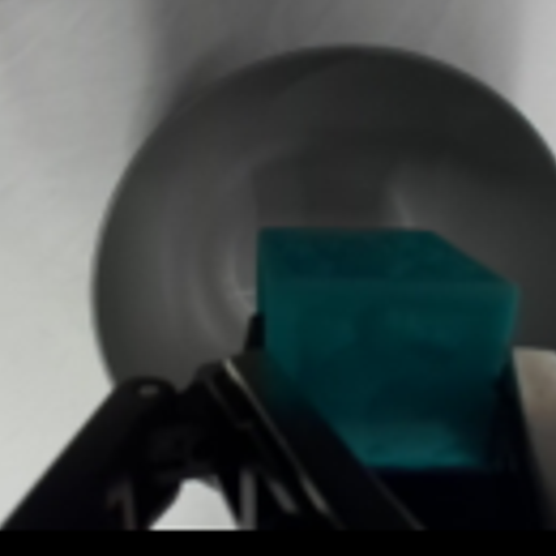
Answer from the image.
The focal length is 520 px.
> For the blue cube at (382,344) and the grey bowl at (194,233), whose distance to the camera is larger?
grey bowl
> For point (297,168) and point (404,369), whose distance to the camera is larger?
point (297,168)
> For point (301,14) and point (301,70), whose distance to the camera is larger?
point (301,14)
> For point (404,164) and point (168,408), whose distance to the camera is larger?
point (404,164)
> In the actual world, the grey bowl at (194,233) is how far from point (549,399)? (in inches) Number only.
6.5
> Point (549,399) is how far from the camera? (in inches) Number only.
4.0
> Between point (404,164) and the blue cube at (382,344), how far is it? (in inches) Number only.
5.4
